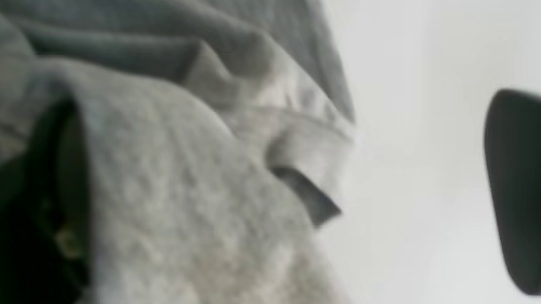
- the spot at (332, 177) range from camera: 210 millimetres
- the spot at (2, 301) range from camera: 72 millimetres
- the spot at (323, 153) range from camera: 211 millimetres
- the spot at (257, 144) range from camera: 209 millimetres
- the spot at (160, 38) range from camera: 209 millimetres
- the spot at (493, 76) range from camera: 215 millimetres
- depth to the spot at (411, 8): 216 millimetres
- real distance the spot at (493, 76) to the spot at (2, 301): 208 millimetres
